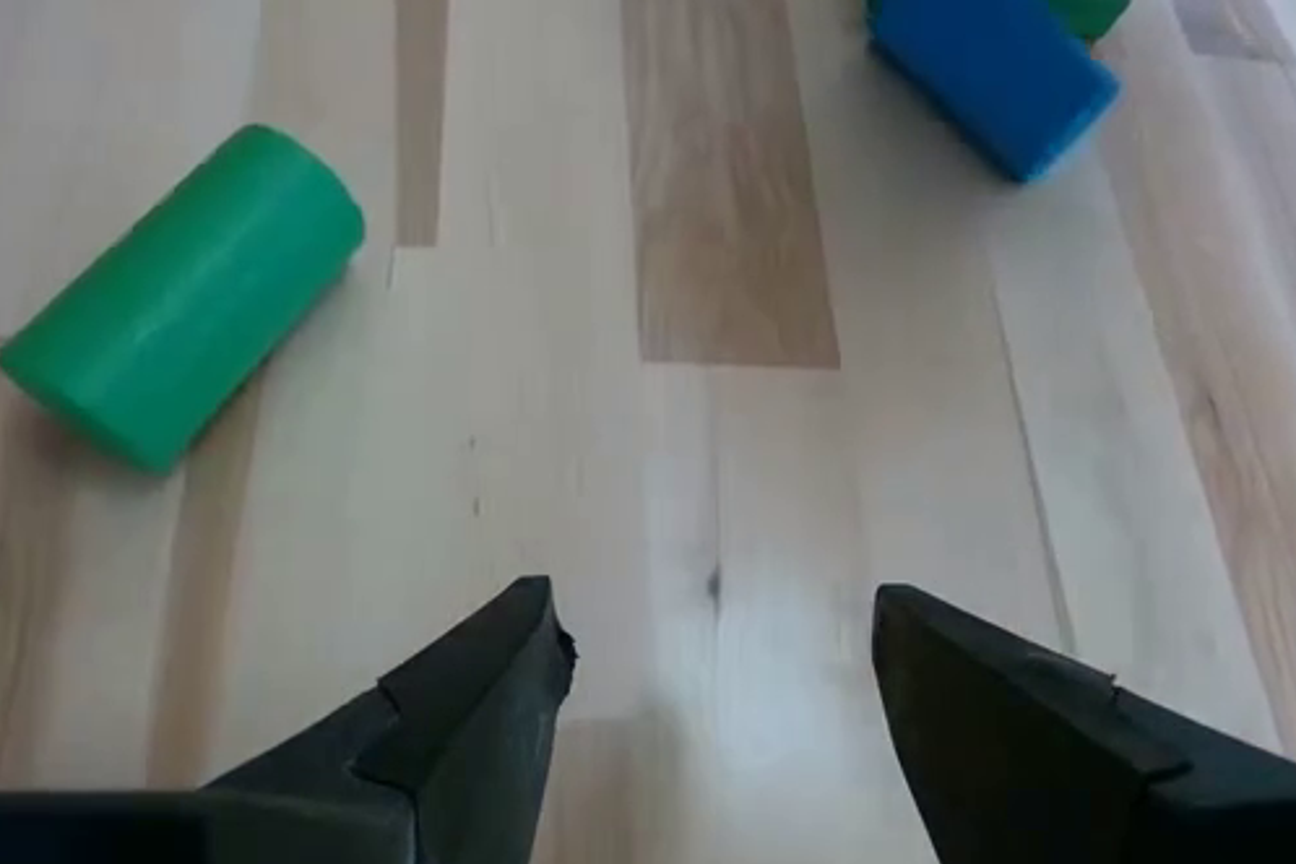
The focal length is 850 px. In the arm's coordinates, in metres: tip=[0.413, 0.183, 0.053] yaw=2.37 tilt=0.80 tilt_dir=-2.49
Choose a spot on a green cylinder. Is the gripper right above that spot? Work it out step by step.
Green cylinder: pixel (131, 357)
Spot straight below the gripper: (657, 691)
Offset right in the image: about -0.091 m
Offset up in the image: about 0.045 m
Image right, in the arm's axes = (cos(yaw), sin(yaw)) = (cos(2.37), sin(2.37)) = (-0.717, 0.697)
Image up, in the arm's axes = (-sin(yaw), cos(yaw)) = (-0.697, -0.717)
Move = offset right * image right + offset up * image up = -0.091 * (-0.717, 0.697) + 0.045 * (-0.697, -0.717) = (0.034, -0.096) m
Goal = tip + move = (0.413, 0.183) + (0.034, -0.096) = (0.447, 0.087) m
Length of the move = sqrt(0.034^2 + (-0.096)^2) = 0.102 m
Lined up (within 0.02 m)? 0.102 >= 0.02, so no
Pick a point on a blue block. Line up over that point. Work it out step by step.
Blue block: pixel (1005, 71)
Spot straight below the gripper: (657, 691)
Offset right in the image: about 0.081 m
Offset up in the image: about 0.143 m
Image right, in the arm's axes = (cos(yaw), sin(yaw)) = (cos(2.37), sin(2.37)) = (-0.717, 0.697)
Image up, in the arm's axes = (-sin(yaw), cos(yaw)) = (-0.697, -0.717)
Move = offset right * image right + offset up * image up = 0.081 * (-0.717, 0.697) + 0.143 * (-0.697, -0.717) = (-0.158, -0.046) m
Goal = tip + move = (0.413, 0.183) + (-0.158, -0.046) = (0.255, 0.137) m
Length of the move = sqrt((-0.158)^2 + (-0.046)^2) = 0.165 m
Lined up before the move (within 0.02 m)? 0.165 >= 0.02, so no
